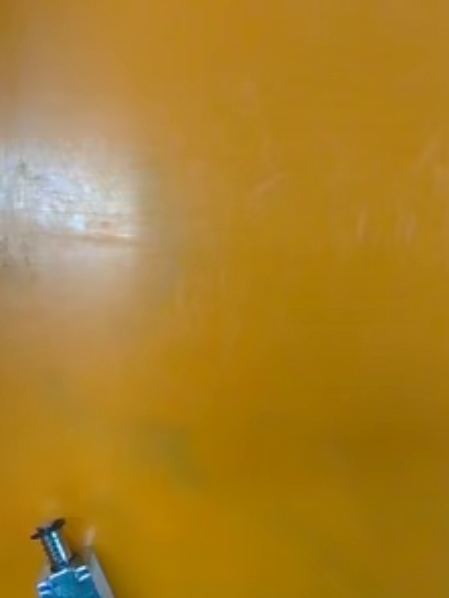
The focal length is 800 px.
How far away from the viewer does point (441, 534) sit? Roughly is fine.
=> 15 cm
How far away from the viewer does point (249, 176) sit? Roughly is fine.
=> 14 cm
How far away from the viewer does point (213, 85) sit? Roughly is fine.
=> 14 cm
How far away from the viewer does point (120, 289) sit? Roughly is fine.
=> 14 cm
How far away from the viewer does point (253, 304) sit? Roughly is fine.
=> 14 cm
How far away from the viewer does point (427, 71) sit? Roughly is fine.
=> 15 cm
